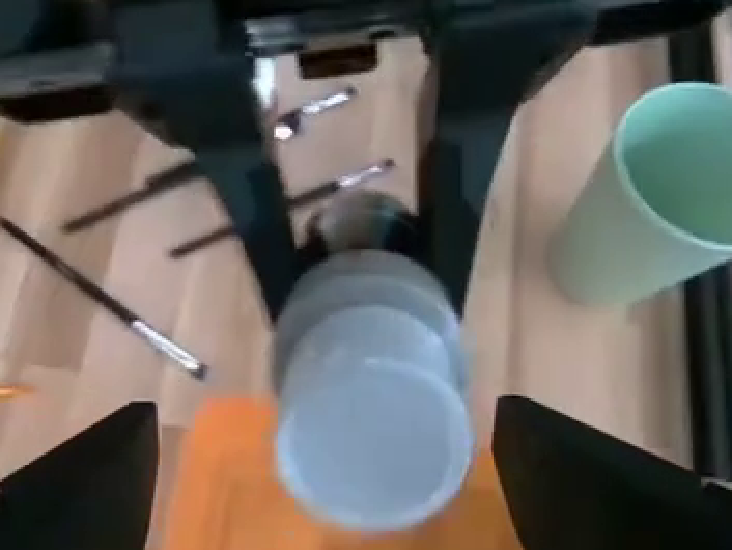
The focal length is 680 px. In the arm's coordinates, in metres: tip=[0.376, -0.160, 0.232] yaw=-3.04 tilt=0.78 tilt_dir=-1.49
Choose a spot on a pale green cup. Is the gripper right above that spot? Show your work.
Pale green cup: at (687, 196)
Going straight down, the gripper lands at: (340, 422)
Gap right in the image ≈ 0.196 m
Gap up in the image ≈ 0.159 m
Image right, in the arm's axes = (cos(yaw), sin(yaw)) = (cos(-3.04), sin(-3.04)) = (-0.995, -0.101)
Image up, in the arm's axes = (-sin(yaw), cos(yaw)) = (0.101, -0.995)
Move = gap right · image right + gap up · image up = 0.196 · (-0.995, -0.101) + 0.159 · (0.101, -0.995) = (-0.179, -0.178) m
Target = tip + move = (0.376, -0.160) + (-0.179, -0.178) = (0.197, -0.338) m
Length of the move = √((-0.179)² + (-0.178)²) = 0.252 m
Lined up (within 0.02 m)? 0.252 ≥ 0.02, so no
